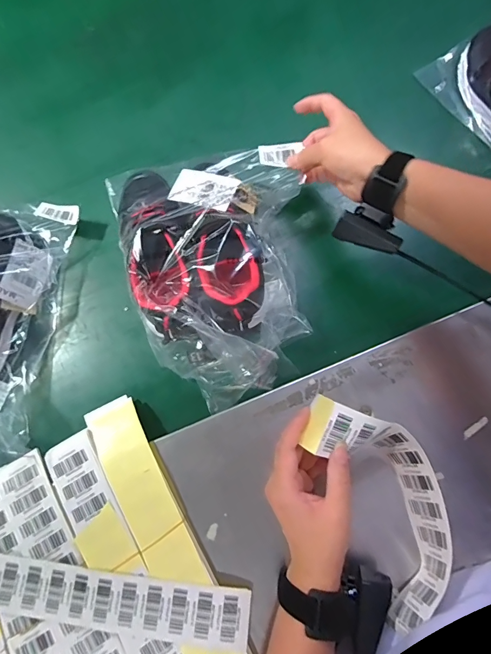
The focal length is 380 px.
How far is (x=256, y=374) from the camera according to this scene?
37.6 cm

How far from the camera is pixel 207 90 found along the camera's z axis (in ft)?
1.821

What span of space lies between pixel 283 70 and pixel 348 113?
8.65 inches

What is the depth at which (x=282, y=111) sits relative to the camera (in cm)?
53.5

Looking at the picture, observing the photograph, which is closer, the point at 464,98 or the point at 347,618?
the point at 347,618

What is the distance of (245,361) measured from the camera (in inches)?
14.74

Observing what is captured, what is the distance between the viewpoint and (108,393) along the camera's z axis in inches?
17.93

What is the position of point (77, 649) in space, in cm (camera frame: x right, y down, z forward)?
(-16.5, 31.6, 36.8)

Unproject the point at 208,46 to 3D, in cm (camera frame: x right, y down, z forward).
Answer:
(-5.5, -42.0, 56.2)

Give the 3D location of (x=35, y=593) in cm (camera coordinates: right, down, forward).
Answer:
(-21.1, 26.8, 37.8)

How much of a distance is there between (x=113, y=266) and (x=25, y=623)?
394mm

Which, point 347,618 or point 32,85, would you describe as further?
point 32,85

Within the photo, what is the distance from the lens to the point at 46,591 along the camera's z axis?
0.378 meters

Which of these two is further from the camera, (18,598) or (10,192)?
(10,192)

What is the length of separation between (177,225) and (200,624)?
1.324 feet

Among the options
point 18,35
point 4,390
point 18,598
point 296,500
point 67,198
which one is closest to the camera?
point 296,500

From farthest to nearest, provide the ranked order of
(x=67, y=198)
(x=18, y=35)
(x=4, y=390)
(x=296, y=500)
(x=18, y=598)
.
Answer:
(x=18, y=35), (x=67, y=198), (x=4, y=390), (x=18, y=598), (x=296, y=500)

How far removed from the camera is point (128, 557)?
38.0 centimetres

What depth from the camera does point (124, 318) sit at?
474 mm

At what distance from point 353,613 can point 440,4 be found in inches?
31.58

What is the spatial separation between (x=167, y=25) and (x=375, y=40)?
0.318m

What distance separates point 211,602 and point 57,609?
15.4 centimetres

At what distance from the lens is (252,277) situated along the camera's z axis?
0.416 m
